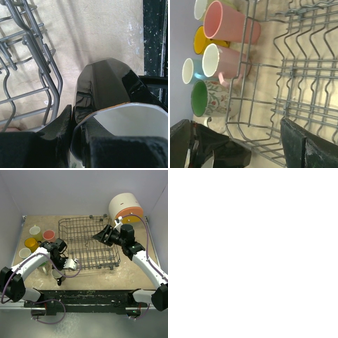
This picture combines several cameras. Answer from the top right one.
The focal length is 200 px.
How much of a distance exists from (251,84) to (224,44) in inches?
6.70

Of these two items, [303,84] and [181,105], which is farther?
[181,105]

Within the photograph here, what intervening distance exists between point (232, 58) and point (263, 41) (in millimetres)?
94

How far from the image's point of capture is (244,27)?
1.496 ft

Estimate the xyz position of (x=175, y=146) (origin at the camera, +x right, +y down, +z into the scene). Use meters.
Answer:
(-0.046, 0.036, 0.109)

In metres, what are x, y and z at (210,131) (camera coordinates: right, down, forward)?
(-0.095, 0.102, 0.414)

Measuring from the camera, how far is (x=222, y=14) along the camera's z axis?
0.445m

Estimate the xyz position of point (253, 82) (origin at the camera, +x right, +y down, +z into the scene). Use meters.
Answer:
(-0.002, -0.003, 0.536)

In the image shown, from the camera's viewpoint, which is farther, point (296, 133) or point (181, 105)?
point (181, 105)

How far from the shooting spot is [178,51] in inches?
29.39

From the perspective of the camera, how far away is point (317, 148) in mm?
88

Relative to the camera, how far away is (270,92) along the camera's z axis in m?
0.485

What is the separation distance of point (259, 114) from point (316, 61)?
0.629 feet

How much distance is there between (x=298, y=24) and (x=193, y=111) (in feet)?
1.156

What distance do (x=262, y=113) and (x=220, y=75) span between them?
139 millimetres

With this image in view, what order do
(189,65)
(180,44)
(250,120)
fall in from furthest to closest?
1. (180,44)
2. (189,65)
3. (250,120)

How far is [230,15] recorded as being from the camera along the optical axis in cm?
46.1

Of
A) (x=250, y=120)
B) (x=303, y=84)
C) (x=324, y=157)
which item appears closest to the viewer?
(x=324, y=157)

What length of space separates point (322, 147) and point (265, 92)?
0.409 metres

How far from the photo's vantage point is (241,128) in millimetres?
552

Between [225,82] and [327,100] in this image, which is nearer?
[327,100]

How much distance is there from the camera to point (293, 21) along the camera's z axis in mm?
453

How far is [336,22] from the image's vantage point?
380 mm
